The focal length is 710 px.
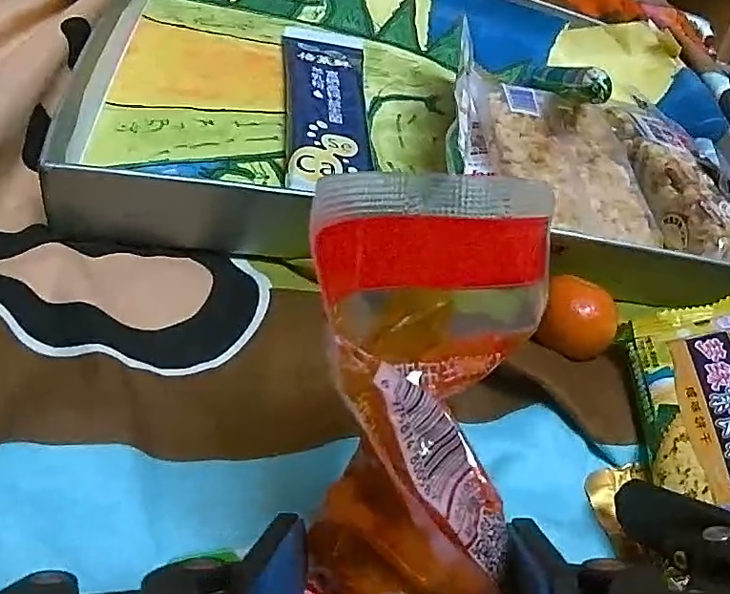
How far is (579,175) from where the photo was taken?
30.7 centimetres

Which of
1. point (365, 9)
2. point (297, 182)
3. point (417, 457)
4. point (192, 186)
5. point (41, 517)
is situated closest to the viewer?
point (417, 457)

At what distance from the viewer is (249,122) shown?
0.313 metres

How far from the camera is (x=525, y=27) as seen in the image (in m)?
0.442

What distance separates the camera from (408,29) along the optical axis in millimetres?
413

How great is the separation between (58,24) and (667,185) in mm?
306

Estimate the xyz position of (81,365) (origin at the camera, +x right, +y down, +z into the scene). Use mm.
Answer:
(-79, 18, 187)

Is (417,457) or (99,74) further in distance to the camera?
(99,74)

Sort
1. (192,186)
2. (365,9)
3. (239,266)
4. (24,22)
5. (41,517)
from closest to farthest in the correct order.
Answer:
(41,517), (192,186), (239,266), (24,22), (365,9)

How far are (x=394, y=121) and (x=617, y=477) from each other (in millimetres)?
210

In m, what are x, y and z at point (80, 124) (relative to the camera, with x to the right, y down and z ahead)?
(-0.116, -0.072, 0.269)

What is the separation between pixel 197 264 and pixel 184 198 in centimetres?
2.4

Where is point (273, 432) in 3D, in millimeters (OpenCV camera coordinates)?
(-25, 37, 192)

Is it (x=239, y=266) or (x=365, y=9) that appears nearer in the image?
(x=239, y=266)

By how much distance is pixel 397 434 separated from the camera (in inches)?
4.67

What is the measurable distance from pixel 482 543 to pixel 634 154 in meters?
0.279

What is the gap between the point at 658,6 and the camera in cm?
56.0

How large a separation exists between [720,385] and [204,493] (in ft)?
0.528

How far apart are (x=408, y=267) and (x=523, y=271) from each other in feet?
0.077

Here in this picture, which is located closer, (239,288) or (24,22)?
(239,288)

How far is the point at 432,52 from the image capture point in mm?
407

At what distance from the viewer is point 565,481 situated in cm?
19.2

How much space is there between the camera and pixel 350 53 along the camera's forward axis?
1.216 ft
